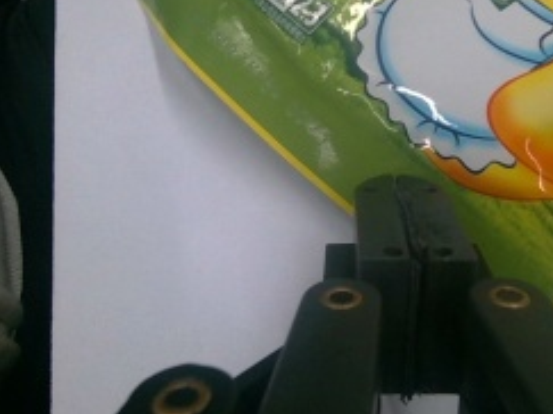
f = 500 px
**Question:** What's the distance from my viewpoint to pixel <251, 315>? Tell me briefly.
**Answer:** 4.3 inches from the camera.

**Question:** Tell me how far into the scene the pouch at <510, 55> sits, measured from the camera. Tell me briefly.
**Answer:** Around 3.8 inches.

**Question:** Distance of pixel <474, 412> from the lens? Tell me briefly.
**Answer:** Depth: 2.6 inches.

